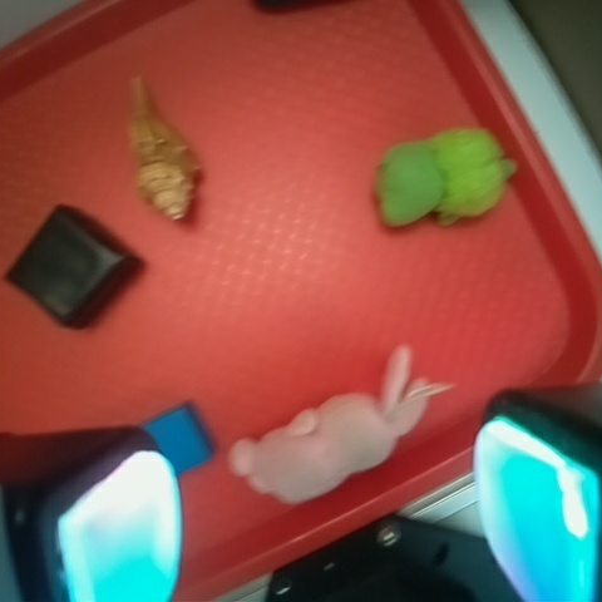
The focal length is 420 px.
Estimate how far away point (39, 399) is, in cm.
20.8
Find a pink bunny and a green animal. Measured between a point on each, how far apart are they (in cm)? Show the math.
Pink bunny: at (329, 439), depth ≈ 18.0 cm
Green animal: at (443, 173), depth ≈ 18.9 cm
Offset across the image ≈ 13.0 cm
Depth offset = 18.9 − 18.0 = 0.9 cm
Distance = √(offset across the image² + depth offset²) = √(13.0² + 0.9²) = 13.0 cm
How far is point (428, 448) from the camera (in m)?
0.21
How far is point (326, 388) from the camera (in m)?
0.22
